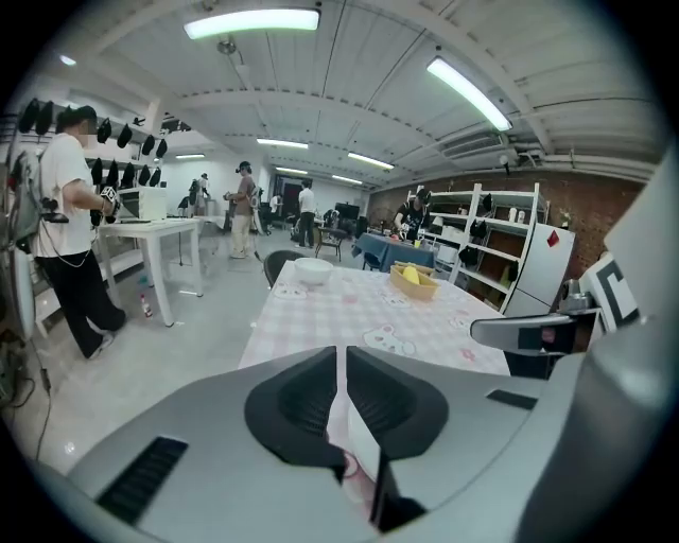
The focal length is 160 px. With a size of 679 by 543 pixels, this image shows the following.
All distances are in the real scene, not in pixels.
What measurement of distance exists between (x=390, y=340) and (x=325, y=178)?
252.53 inches

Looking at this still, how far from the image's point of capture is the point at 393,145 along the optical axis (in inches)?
130.51

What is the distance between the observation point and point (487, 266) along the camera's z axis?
2.18 m

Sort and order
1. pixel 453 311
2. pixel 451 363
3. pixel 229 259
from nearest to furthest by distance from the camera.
pixel 451 363 < pixel 453 311 < pixel 229 259

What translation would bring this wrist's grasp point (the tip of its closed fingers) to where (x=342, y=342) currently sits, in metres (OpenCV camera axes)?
(-0.005, 0.059, 0.126)

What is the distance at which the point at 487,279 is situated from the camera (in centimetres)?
193.1

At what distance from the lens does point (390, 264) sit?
1.57 meters

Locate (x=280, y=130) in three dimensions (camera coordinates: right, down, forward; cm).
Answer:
(-152.8, -356.5, 321.7)

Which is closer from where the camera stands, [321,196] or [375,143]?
[375,143]

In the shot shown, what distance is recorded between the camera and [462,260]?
2356 millimetres

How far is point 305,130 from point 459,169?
390.5 centimetres

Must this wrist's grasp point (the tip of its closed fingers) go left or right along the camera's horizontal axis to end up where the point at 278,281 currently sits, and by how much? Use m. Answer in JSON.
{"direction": "left", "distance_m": 0.161}

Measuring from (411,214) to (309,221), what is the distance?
110.97 inches

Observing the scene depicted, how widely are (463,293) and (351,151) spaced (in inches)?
198.92

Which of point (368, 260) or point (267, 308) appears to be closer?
point (267, 308)

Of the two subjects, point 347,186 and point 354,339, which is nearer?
point 354,339

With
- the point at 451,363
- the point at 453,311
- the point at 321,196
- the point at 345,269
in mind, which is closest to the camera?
the point at 451,363

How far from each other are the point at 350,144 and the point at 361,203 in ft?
7.93

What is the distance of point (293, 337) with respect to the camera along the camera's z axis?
22.3 centimetres

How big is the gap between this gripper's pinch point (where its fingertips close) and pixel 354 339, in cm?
14.8

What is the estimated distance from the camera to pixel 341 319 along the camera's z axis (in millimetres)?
291

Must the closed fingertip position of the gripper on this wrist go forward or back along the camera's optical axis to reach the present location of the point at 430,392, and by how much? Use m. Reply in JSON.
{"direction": "back", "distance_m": 0.060}

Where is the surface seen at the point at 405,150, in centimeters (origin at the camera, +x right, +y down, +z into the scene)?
(165.9, -304.2, 335.7)

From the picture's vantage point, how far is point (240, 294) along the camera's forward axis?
1655mm

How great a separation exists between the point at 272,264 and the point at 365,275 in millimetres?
488

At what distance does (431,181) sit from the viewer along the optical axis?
3.82 metres

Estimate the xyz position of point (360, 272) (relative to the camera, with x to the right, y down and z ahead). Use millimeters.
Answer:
(73, 8, 585)
